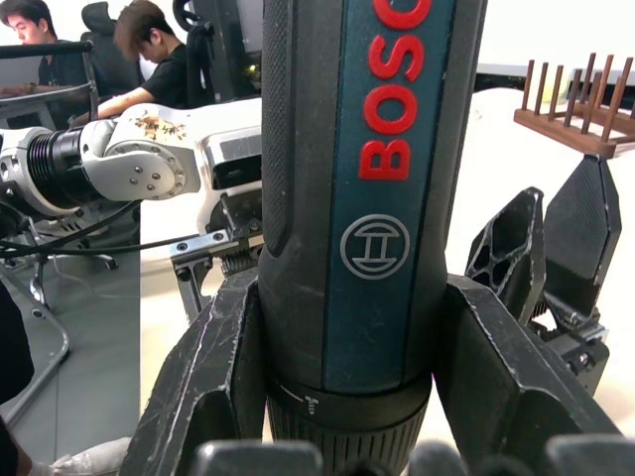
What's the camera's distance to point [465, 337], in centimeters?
That's 7.1 centimeters.
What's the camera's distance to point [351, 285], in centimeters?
That's 6.6 centimeters.
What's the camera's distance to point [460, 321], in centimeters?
That's 7.3 centimeters.
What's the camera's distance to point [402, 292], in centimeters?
That's 6.8 centimeters.
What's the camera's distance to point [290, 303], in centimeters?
That's 6.9 centimeters.
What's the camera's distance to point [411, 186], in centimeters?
That's 6.2 centimeters.
